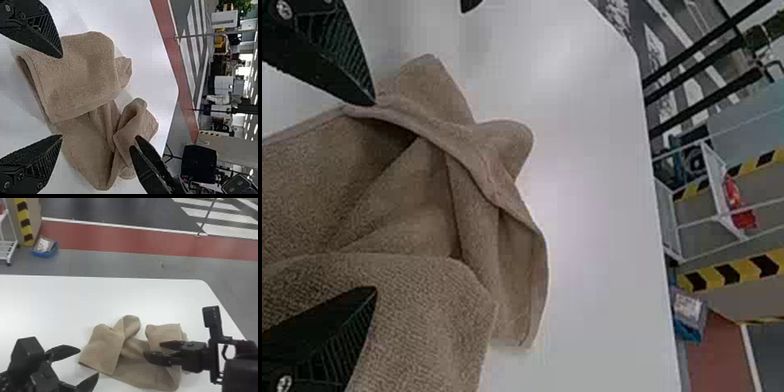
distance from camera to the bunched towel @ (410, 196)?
~277 millimetres
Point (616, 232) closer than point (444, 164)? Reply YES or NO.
NO
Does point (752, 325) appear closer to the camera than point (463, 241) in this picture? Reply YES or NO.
NO
